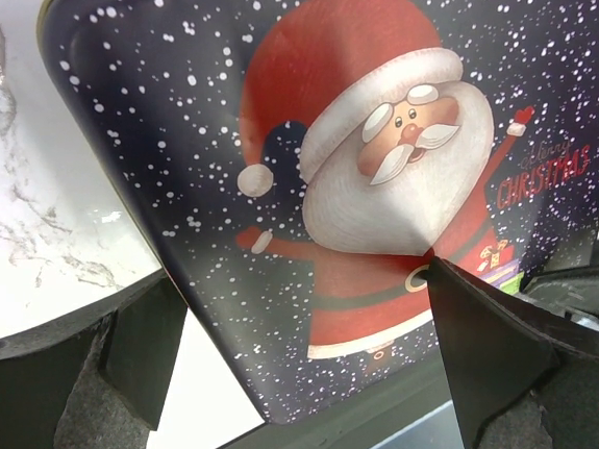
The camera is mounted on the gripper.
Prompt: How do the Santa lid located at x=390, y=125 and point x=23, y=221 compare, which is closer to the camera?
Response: the Santa lid located at x=390, y=125

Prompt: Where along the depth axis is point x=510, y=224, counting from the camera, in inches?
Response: 5.9 inches

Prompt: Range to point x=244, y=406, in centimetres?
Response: 26.2 centimetres

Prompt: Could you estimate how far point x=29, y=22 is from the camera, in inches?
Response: 4.6 inches

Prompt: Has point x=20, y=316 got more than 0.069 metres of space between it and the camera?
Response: yes

